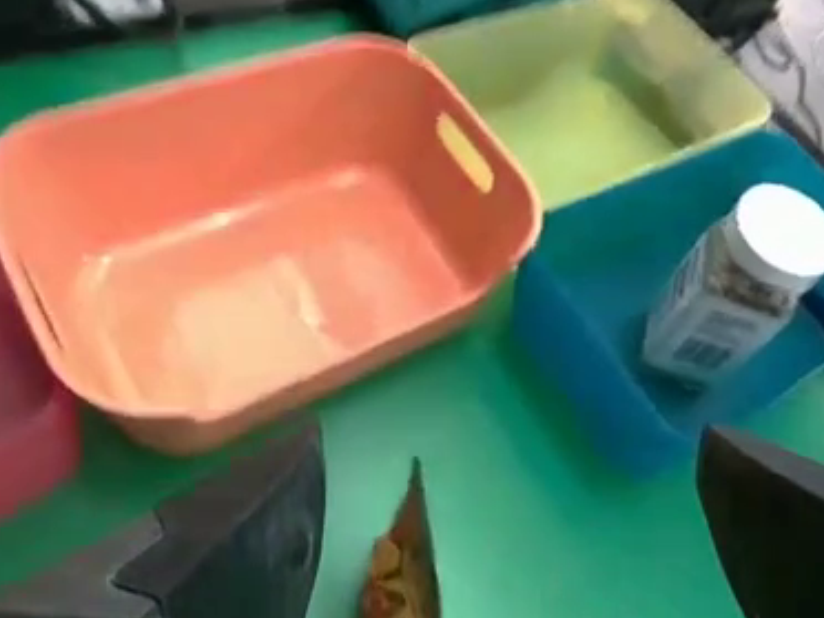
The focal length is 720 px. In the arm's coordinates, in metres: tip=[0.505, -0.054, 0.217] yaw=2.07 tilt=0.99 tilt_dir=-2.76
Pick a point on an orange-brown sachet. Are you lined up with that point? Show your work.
Orange-brown sachet: pixel (395, 616)
Where the gripper would land if lowered straight down: (428, 614)
Offset right in the picture: about -0.006 m
Offset up in the picture: about 0.008 m
Picture right, in the arm's axes = (cos(yaw), sin(yaw)) = (cos(2.07), sin(2.07)) = (-0.479, 0.878)
Picture up, in the arm's axes = (-sin(yaw), cos(yaw)) = (-0.878, -0.479)
Move = offset right * picture right + offset up * picture up = -0.006 * (-0.479, 0.878) + 0.008 * (-0.878, -0.479) = (-0.004, -0.009) m
Target = tip + move = (0.505, -0.054) + (-0.004, -0.009) = (0.501, -0.063) m
Distance to move = sqrt((-0.004)^2 + (-0.009)^2) = 0.010 m
Lined up (within 0.02 m)? 0.010 < 0.02, so yes
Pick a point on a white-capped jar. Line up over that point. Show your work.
White-capped jar: pixel (743, 286)
Where the gripper would land if lowered straight down: (428, 614)
Offset right in the picture: about 0.130 m
Offset up in the picture: about 0.138 m
Picture right, in the arm's axes = (cos(yaw), sin(yaw)) = (cos(2.07), sin(2.07)) = (-0.479, 0.878)
Picture up, in the arm's axes = (-sin(yaw), cos(yaw)) = (-0.878, -0.479)
Move = offset right * picture right + offset up * picture up = 0.130 * (-0.479, 0.878) + 0.138 * (-0.878, -0.479) = (-0.183, 0.048) m
Target = tip + move = (0.505, -0.054) + (-0.183, 0.048) = (0.322, -0.006) m
Distance to move = sqrt((-0.183)^2 + 0.048^2) = 0.189 m
Lined up before moving (within 0.02 m)? 0.189 >= 0.02, so no
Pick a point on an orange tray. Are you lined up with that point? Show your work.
Orange tray: pixel (249, 258)
Where the gripper would land if lowered straight down: (428, 614)
Offset right in the picture: about -0.082 m
Offset up in the picture: about 0.192 m
Picture right, in the arm's axes = (cos(yaw), sin(yaw)) = (cos(2.07), sin(2.07)) = (-0.479, 0.878)
Picture up, in the arm's axes = (-sin(yaw), cos(yaw)) = (-0.878, -0.479)
Move = offset right * picture right + offset up * picture up = -0.082 * (-0.479, 0.878) + 0.192 * (-0.878, -0.479) = (-0.129, -0.164) m
Target = tip + move = (0.505, -0.054) + (-0.129, -0.164) = (0.376, -0.218) m
Distance to move = sqrt((-0.129)^2 + (-0.164)^2) = 0.209 m
Lined up (within 0.02 m)? 0.209 >= 0.02, so no
